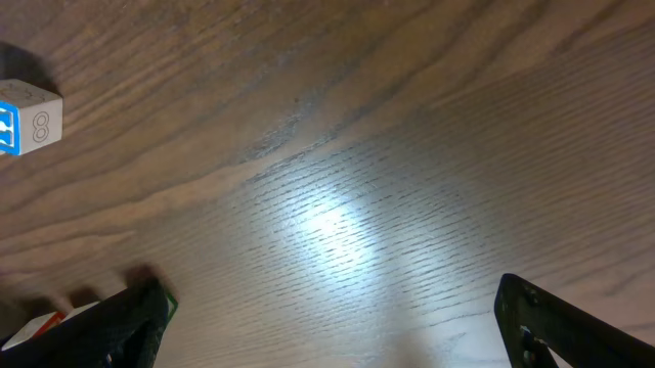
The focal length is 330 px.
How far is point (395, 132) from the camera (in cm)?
19.4
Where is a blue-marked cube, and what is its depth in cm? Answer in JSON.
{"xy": [31, 105], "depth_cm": 17.9}
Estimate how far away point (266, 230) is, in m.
0.230
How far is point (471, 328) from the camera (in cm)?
25.6
